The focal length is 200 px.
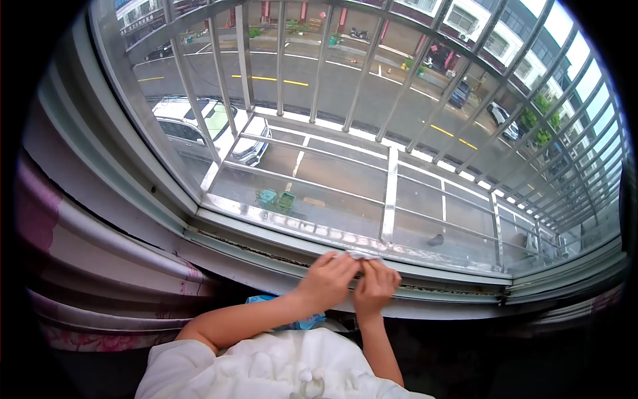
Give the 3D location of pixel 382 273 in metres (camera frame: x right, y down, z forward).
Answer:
(0.110, 0.129, 0.363)

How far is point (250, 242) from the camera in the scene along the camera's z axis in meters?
0.43

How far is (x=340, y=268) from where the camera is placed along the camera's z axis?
1.161 ft

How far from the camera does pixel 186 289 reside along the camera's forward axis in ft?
1.19

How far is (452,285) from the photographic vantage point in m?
0.46

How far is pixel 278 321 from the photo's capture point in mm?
319

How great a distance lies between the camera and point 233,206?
513 mm

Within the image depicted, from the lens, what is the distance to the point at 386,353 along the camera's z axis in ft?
1.09

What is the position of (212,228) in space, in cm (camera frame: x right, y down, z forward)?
(-27.9, 5.6, 45.0)

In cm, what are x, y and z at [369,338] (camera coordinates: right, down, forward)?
(9.2, 27.0, 34.7)

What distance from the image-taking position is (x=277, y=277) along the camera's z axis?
46.9 cm

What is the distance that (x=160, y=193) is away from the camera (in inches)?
12.20
